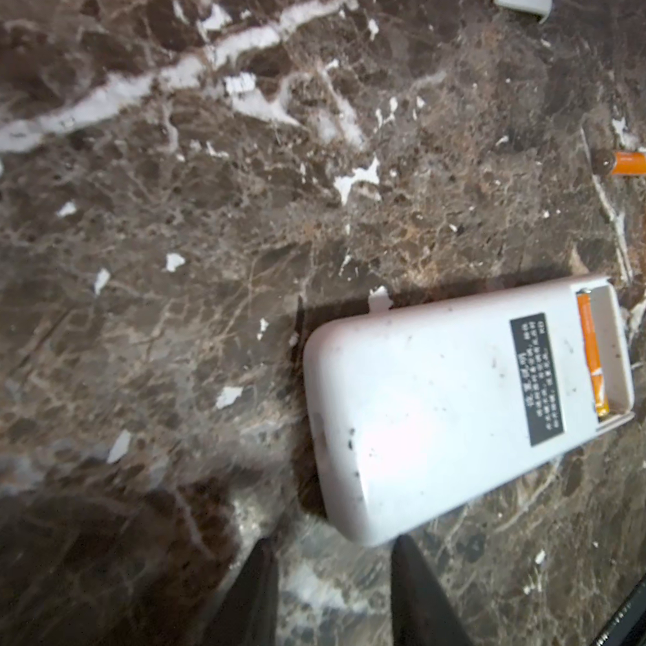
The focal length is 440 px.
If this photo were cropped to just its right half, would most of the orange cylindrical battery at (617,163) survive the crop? yes
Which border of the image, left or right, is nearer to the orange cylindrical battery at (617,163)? right
